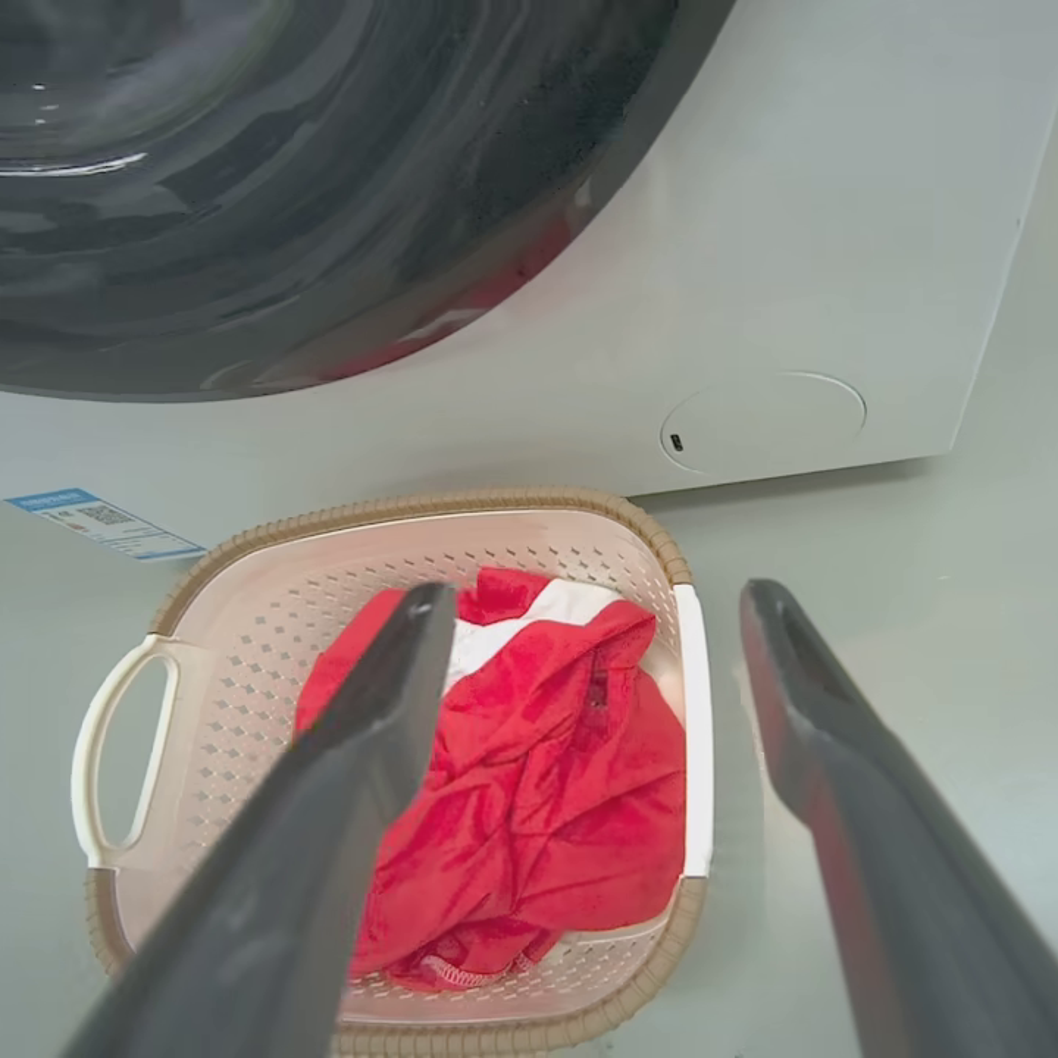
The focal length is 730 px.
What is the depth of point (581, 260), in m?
0.303
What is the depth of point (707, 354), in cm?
36.0
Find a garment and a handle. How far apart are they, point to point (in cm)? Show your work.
Garment: pixel (535, 839), depth ≈ 34.4 cm
Handle: pixel (188, 659), depth ≈ 39.8 cm
Offset in the image plane ≈ 21.4 cm
Depth offset = 39.8 - 34.4 = 5.4 cm
Total distance = √(offset in the image plane² + depth offset²) = √(21.4² + 5.4²) = 22.1 cm
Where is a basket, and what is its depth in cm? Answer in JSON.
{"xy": [274, 592], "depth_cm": 42.3}
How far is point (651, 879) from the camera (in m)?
0.346
